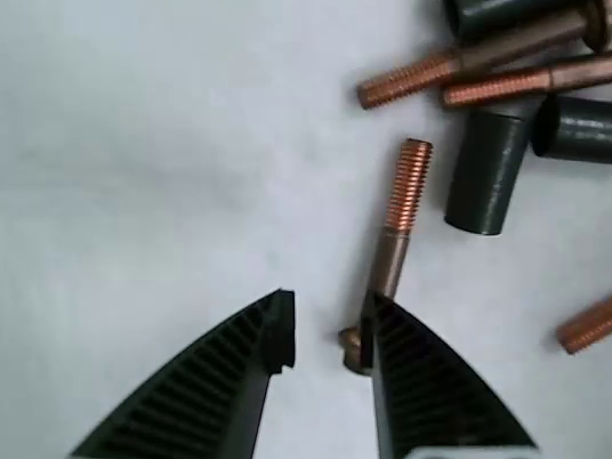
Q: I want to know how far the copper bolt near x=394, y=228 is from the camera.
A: about 0.159 meters
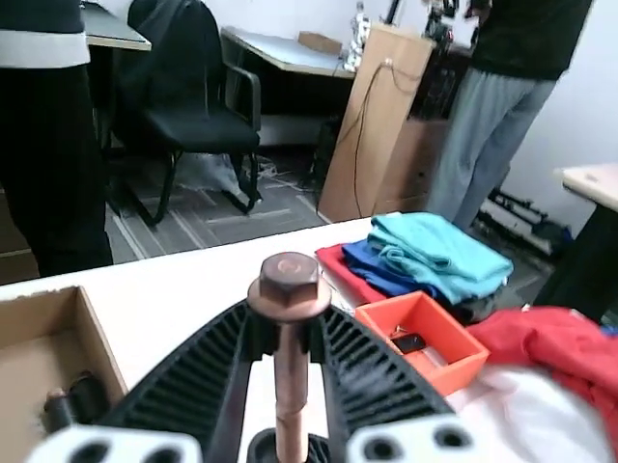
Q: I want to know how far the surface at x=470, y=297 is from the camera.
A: about 0.524 meters
